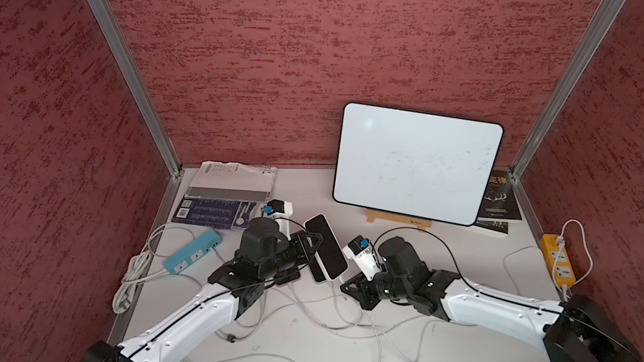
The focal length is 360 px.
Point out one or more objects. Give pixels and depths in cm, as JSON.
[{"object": "white board with black frame", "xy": [440, 168], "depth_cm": 96.9}, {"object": "white coiled cord bundle", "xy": [120, 302], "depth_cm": 91.6}, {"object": "dark blue booklet", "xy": [227, 213], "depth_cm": 106.9}, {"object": "teal power strip", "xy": [174, 264], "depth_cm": 95.1}, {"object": "wooden board stand", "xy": [422, 224], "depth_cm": 103.2}, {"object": "black book", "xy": [498, 208], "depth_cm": 109.1}]
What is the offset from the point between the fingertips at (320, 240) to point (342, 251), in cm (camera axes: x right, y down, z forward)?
5.0, 2.3, -3.0
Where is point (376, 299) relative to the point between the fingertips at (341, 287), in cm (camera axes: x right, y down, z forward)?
7.3, 0.9, -7.3
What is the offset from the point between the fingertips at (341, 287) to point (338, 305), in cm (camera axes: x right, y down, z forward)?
-0.5, 6.6, 8.1
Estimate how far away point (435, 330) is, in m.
0.886
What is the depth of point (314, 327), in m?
0.881
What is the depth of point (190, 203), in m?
1.098
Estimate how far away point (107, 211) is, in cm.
90.5
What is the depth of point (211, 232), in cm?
102.5
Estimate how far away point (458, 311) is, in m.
0.596
